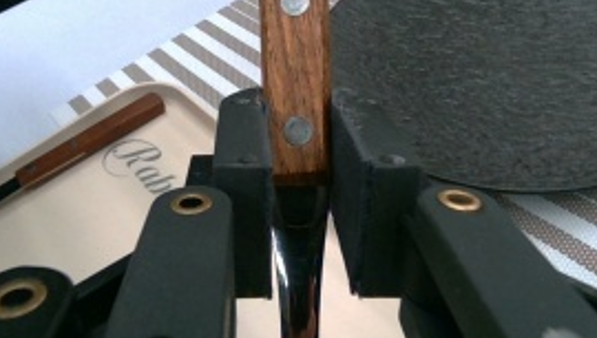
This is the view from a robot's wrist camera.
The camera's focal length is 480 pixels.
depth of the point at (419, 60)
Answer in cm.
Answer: 30.0 cm
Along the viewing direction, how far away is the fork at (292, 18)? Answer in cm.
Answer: 8.7 cm
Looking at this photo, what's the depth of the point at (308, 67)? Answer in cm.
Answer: 8.7 cm
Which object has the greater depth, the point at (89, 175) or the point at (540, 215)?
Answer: The point at (89, 175)
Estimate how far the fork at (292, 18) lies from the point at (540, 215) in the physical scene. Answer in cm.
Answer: 19.6 cm
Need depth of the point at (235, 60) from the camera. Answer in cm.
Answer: 33.7 cm
